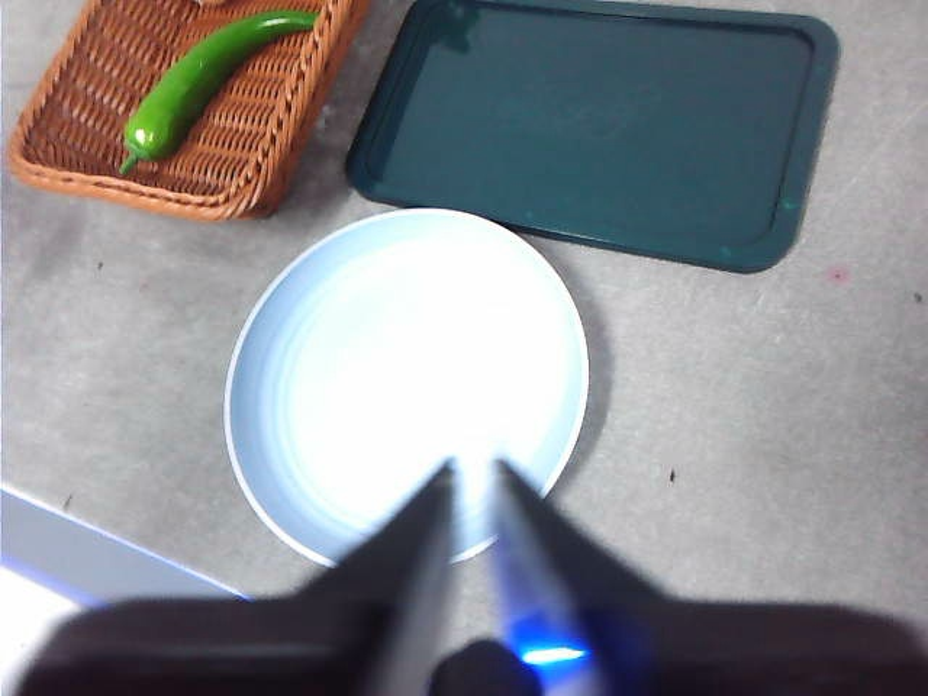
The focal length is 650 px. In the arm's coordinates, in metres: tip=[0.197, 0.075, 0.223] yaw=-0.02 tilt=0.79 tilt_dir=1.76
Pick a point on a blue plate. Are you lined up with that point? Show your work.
Blue plate: at (408, 377)
Where the gripper would land if it went straight down: (562, 576)
Gap right in the image ≈ -0.081 m
Gap up in the image ≈ 0.105 m
Image right, in the arm's axes = (cos(yaw), sin(yaw)) = (cos(-0.02), sin(-0.02)) = (1.000, -0.020)
Image up, in the arm's axes = (-sin(yaw), cos(yaw)) = (0.020, 1.000)
Move = gap right · image right + gap up · image up = -0.081 · (1.000, -0.020) + 0.105 · (0.020, 1.000) = (-0.079, 0.107) m
New position = tip + move = (0.197, 0.075) + (-0.079, 0.107) = (0.118, 0.182) m
Distance to move = √((-0.079)² + 0.107²) = 0.133 m
Lined up (within 0.02 m)? 0.133 ≥ 0.02, so no
